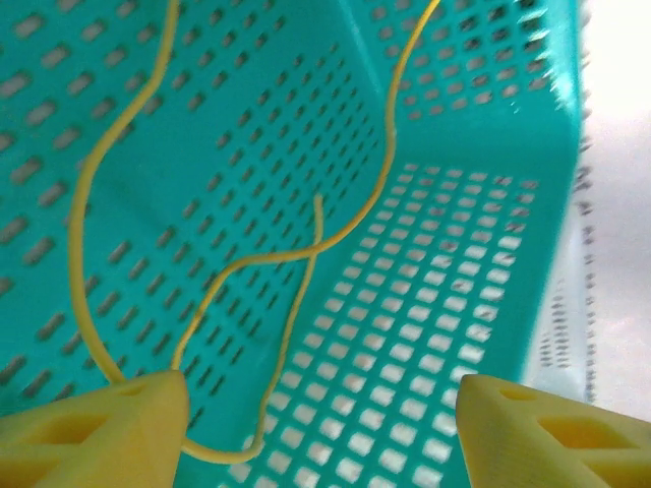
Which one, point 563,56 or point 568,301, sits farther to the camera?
point 568,301

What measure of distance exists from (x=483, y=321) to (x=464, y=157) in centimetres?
10.0

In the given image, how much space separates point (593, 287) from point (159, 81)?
0.390 metres

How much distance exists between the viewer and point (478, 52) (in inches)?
7.72

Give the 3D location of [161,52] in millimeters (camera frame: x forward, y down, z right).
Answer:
(138, -68, -55)

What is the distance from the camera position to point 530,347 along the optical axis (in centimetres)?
17.0

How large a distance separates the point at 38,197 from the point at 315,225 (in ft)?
0.407

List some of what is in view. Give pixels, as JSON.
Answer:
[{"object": "yellow cable", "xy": [302, 292]}]

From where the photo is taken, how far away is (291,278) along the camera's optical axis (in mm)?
201

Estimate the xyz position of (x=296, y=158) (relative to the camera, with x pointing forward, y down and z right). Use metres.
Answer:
(0.195, -0.043, -0.011)

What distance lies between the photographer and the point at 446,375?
0.164 m

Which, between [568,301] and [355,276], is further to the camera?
[568,301]

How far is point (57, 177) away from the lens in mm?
118

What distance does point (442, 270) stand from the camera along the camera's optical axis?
0.196 m

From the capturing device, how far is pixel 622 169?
0.882 feet

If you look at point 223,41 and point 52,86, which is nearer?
point 52,86

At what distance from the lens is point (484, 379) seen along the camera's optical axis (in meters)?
0.085

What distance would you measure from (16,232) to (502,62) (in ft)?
0.702
